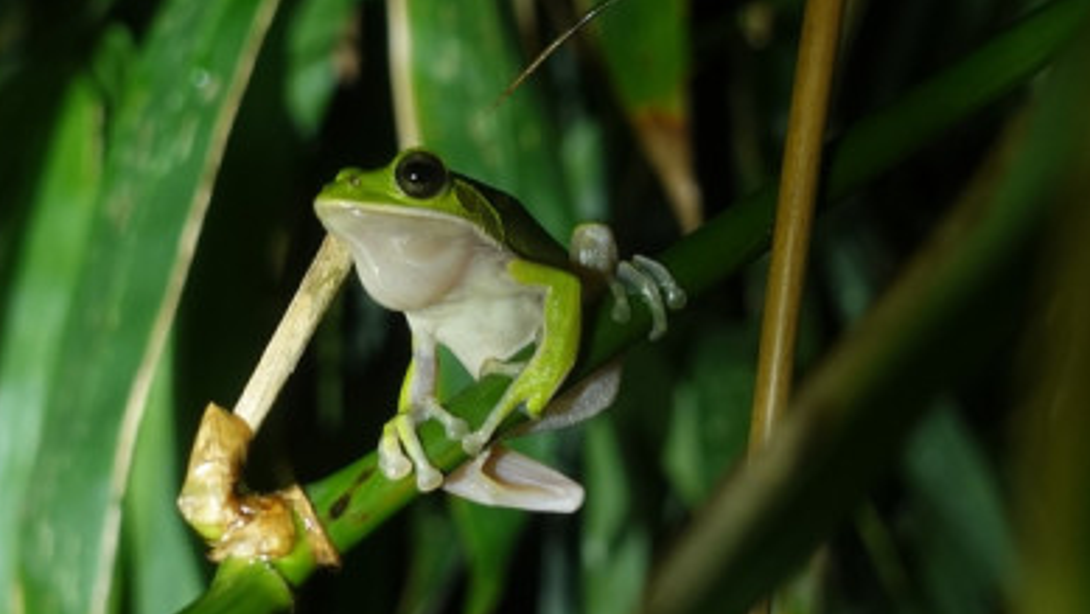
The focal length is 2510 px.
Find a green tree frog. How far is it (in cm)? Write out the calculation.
Pixel: (486, 315)
Endpoints: (399, 155), (581, 503)
Size in the image = sqrt((581 - 399)^2 + (503 - 155)^2) = 393 px
True size: about 5.7 cm
Depth = focal length * true size / size in the image = 2510 * 5.7 / 393 = 36.4 cm
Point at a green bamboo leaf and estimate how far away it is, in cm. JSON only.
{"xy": [113, 301], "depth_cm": 41.6}
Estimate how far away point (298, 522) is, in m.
0.28
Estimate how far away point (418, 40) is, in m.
0.44
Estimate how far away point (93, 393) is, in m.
0.41
